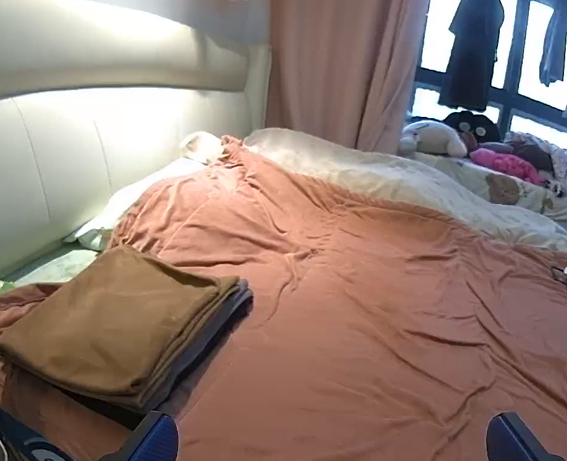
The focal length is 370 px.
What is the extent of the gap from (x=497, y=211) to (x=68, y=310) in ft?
4.940

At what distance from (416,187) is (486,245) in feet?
1.043

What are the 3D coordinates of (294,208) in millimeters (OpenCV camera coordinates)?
(33, -67, 1110)

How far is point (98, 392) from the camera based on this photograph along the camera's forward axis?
321 mm

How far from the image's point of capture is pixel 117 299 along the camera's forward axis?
0.498m

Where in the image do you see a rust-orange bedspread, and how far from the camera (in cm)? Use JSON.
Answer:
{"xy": [386, 344], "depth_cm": 55.6}

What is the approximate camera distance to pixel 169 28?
3.530 ft

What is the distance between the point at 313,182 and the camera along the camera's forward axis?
1210 millimetres

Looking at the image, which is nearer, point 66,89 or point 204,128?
point 66,89

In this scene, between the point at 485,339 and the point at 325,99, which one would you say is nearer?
the point at 485,339

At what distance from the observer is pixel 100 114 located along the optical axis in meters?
0.859

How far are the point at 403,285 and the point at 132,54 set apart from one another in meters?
0.980

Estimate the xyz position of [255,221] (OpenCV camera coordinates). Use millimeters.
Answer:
(-69, -23, 903)

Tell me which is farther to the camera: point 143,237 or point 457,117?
point 457,117

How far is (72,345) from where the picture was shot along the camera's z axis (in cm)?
37.8

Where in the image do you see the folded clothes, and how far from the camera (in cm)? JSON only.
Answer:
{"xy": [114, 332], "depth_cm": 40.7}

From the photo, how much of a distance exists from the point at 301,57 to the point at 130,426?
1.761m

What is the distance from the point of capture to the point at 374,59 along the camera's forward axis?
63.88 inches

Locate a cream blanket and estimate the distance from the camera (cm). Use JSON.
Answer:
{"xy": [422, 182], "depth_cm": 131.2}

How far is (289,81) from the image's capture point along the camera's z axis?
5.769ft

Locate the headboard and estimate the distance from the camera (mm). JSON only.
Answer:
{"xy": [42, 151], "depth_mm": 688}
